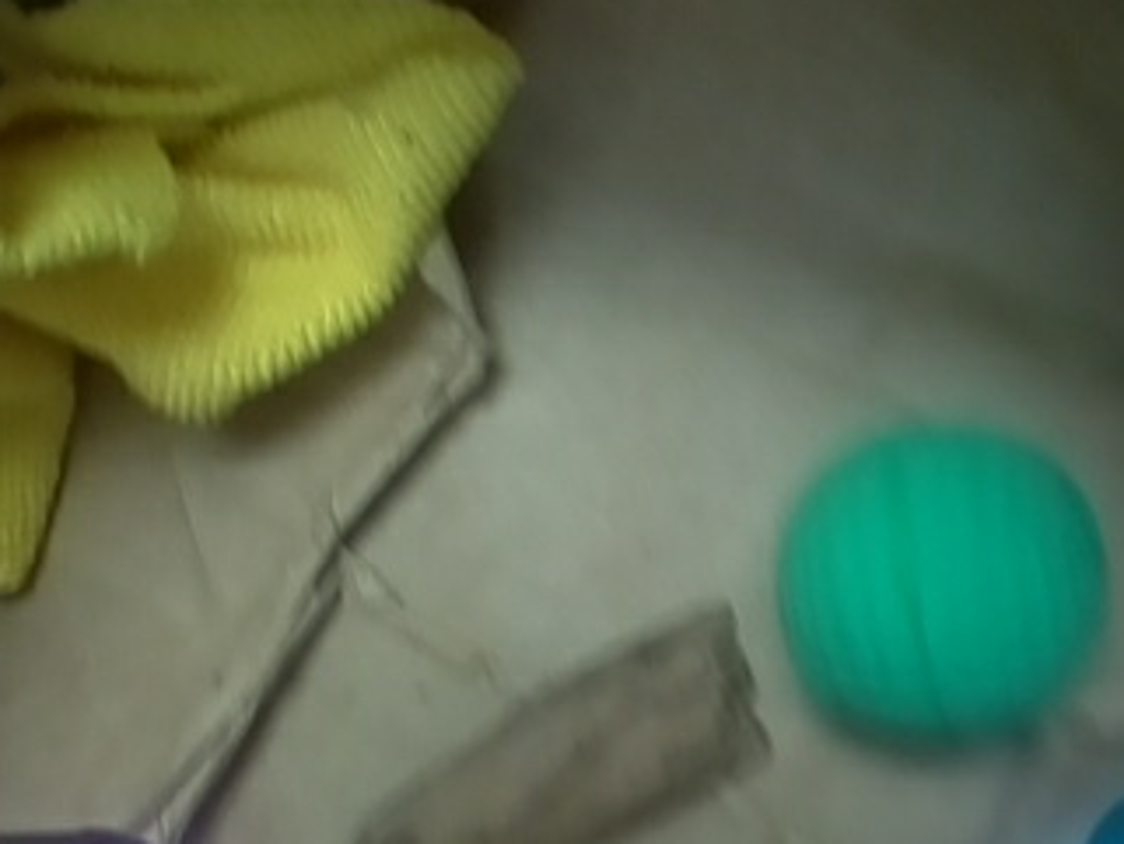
1. Which way, right or left, should the view swing so the shot moves off the wood scrap seen at (x=554, y=768) and onto the green ball seen at (x=940, y=579)?
right
2. To move the wood scrap seen at (x=554, y=768) onto the spot of the green ball seen at (x=940, y=579) by the shortest path, which way does it go in the image, right or left?
right
3. Counting pixel rows from the top of the image, which of the green ball seen at (x=940, y=579) or the wood scrap seen at (x=554, y=768) has the lower row index?
the green ball
